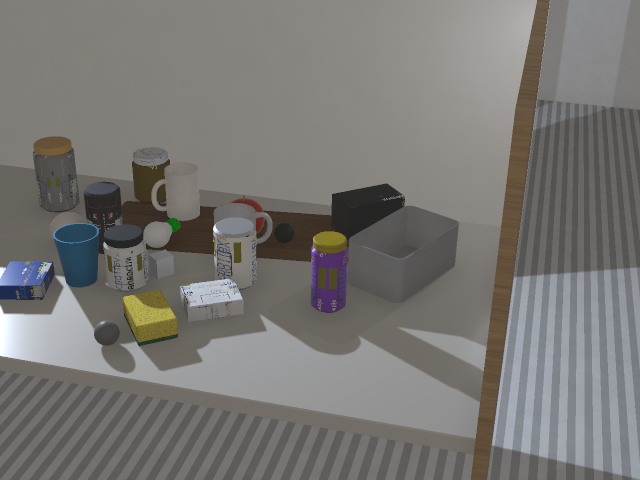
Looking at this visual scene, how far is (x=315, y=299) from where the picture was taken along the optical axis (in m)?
1.53

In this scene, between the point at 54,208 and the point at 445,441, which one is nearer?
the point at 445,441

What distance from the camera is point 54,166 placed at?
1.81 m

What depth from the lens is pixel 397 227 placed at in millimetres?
1710

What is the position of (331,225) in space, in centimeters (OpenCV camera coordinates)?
(2.3, -2.9, 182.2)

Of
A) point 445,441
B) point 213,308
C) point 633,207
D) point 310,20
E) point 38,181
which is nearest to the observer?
point 445,441

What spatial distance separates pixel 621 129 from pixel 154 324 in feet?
12.28

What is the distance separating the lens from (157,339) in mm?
1448

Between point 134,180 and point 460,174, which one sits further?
point 460,174

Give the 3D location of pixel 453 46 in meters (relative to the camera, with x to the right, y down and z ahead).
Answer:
(0.289, -0.419, 1.975)

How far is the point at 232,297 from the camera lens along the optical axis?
4.986ft

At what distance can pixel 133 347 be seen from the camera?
1.44 metres

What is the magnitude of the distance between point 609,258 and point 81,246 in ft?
7.77

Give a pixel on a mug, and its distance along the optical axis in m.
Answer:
(179, 191), 1.807 m

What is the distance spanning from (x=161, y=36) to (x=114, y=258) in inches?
30.46

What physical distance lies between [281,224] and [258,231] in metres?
0.05

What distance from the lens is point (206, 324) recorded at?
1499 millimetres

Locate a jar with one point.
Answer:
[149,173]

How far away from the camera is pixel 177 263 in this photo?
1.68 meters
